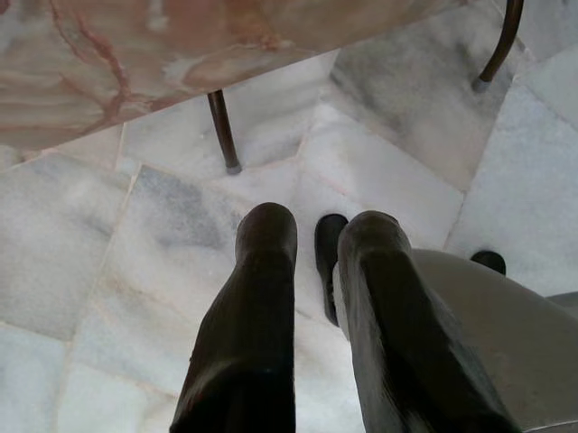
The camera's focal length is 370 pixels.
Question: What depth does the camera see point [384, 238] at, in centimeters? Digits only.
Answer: 8.8

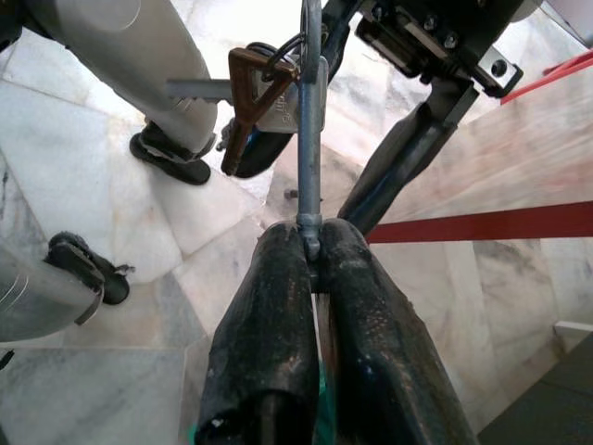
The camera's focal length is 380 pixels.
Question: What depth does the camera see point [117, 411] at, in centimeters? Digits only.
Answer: 74.0

